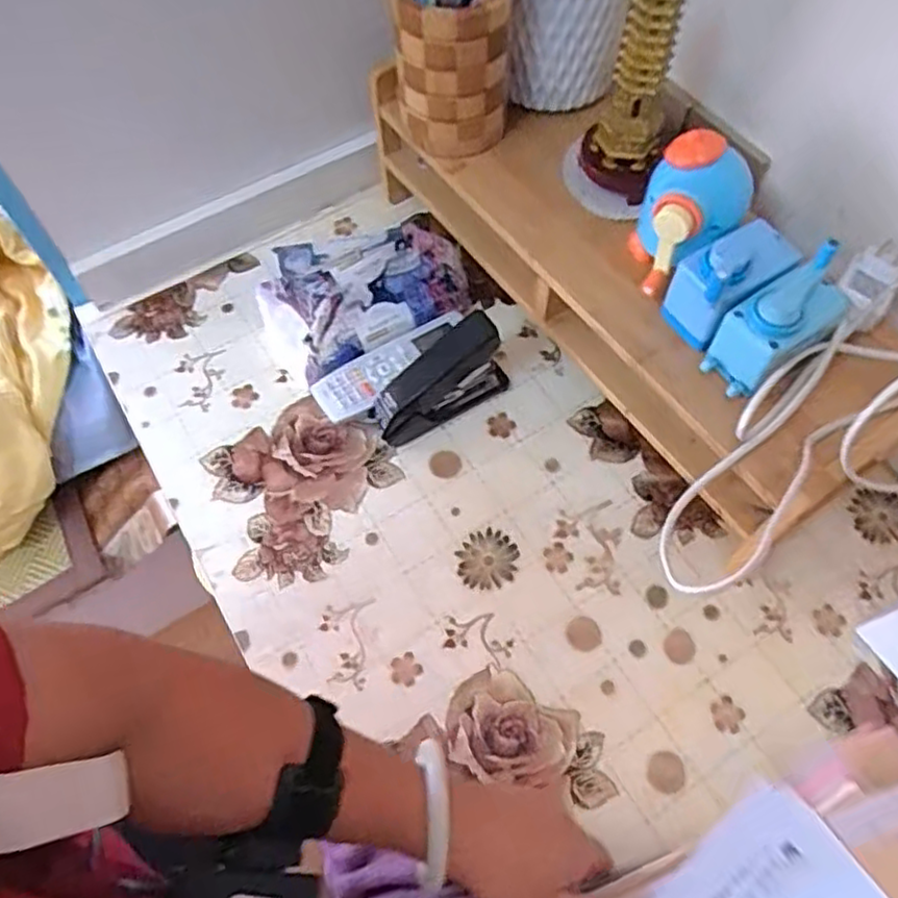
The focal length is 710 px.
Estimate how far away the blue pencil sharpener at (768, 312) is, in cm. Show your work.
Opposite edges: (699, 367), (828, 269)
Physical size ≈ 10.9 cm
Size in pixels = sqrt((828 - 699)^2 + (367 - 269)^2) = 162 px
Depth = focal length * physical size / size in pixels = 710 * 10.9 / 162 = 47.8 cm
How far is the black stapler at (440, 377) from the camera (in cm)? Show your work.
Opposite edges: (374, 412), (500, 342)
Physical size ≈ 12.3 cm
Size in pixels = sqrt((500 - 374)^2 + (412 - 342)^2) = 144 px
Depth = focal length * physical size / size in pixels = 710 * 12.3 / 144 = 60.6 cm
